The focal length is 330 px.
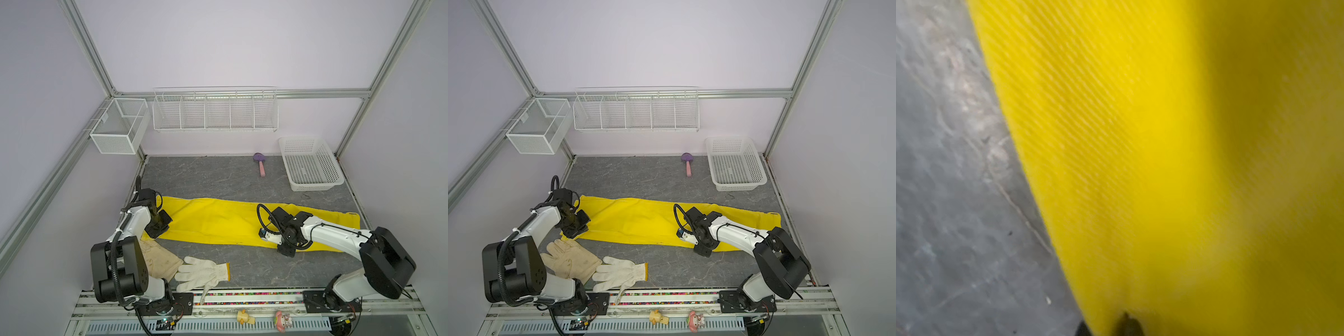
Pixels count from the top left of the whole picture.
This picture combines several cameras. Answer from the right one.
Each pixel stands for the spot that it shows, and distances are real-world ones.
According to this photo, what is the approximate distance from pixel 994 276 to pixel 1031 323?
2.1cm

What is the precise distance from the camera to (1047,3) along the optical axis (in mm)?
65

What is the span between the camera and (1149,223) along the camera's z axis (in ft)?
0.284

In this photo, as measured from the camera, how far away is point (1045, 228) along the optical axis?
91 millimetres

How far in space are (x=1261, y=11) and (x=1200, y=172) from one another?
36mm

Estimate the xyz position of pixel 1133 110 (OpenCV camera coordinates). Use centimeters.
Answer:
(0.3, -1.3, 7.7)

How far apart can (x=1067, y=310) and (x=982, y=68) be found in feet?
0.240

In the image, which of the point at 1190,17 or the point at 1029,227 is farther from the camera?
the point at 1029,227

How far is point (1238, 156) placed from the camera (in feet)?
0.272

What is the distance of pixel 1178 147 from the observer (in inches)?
3.16

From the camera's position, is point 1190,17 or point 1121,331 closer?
point 1190,17

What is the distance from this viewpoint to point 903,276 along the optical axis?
0.095 meters

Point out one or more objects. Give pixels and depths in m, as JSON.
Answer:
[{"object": "trousers", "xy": [1243, 125], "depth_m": 0.080}]

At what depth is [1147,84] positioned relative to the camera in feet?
0.246

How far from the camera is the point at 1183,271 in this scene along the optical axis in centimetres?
9.3

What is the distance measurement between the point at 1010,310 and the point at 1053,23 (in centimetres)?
8.2

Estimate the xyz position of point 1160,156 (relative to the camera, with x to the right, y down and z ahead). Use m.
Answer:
(0.010, -0.003, 0.081)
